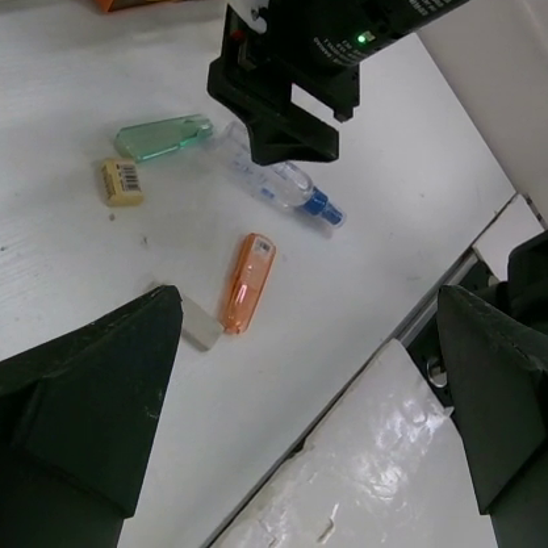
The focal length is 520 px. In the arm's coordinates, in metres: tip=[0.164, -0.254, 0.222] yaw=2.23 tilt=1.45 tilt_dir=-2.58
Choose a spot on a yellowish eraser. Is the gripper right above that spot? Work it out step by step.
Yellowish eraser: pixel (121, 183)
Spot straight below the gripper: (89, 417)
Error right in the image ≈ -0.016 m, ignoring height (the point only appears right of the landing spot because of the viewpoint)
Error up in the image ≈ 0.151 m
Image right, in the arm's axes = (cos(yaw), sin(yaw)) = (cos(2.23), sin(2.23)) = (-0.612, 0.790)
Image up, in the arm's axes = (-sin(yaw), cos(yaw)) = (-0.790, -0.612)
Move = error right × image right + error up × image up = -0.016 × (-0.612, 0.790) + 0.151 × (-0.790, -0.612) = (-0.109, -0.105) m
New position = tip + move = (0.164, -0.254) + (-0.109, -0.105) = (0.055, -0.359) m
Length of the move = √((-0.109)² + (-0.105)²) = 0.151 m
Lined up (within 0.02 m)? 0.151 ≥ 0.02, so no
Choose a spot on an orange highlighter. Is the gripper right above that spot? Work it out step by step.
Orange highlighter: pixel (256, 258)
Spot straight below the gripper: (89, 417)
Error right in the image ≈ 0.095 m
Error up in the image ≈ 0.130 m
Image right, in the arm's axes = (cos(yaw), sin(yaw)) = (cos(2.23), sin(2.23)) = (-0.612, 0.790)
Image up, in the arm's axes = (-sin(yaw), cos(yaw)) = (-0.790, -0.612)
Move = error right × image right + error up × image up = 0.095 × (-0.612, 0.790) + 0.130 × (-0.790, -0.612) = (-0.161, -0.005) m
New position = tip + move = (0.164, -0.254) + (-0.161, -0.005) = (0.003, -0.259) m
Length of the move = √((-0.161)² + (-0.005)²) = 0.161 m
Lined up (within 0.02 m)? 0.161 ≥ 0.02, so no
